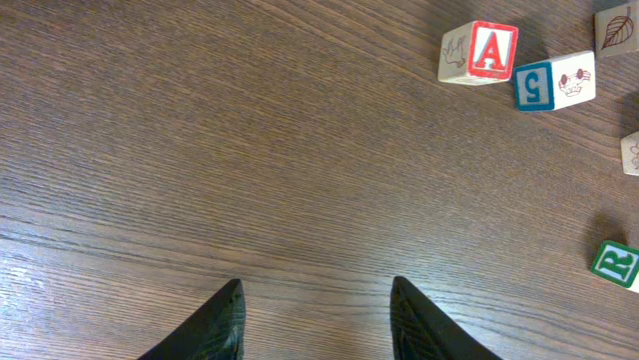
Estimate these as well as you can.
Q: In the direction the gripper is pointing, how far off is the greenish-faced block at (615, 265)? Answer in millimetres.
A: 127 millimetres
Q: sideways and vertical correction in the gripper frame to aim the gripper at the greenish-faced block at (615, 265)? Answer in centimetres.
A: right by 23.3 centimetres, down by 9.8 centimetres
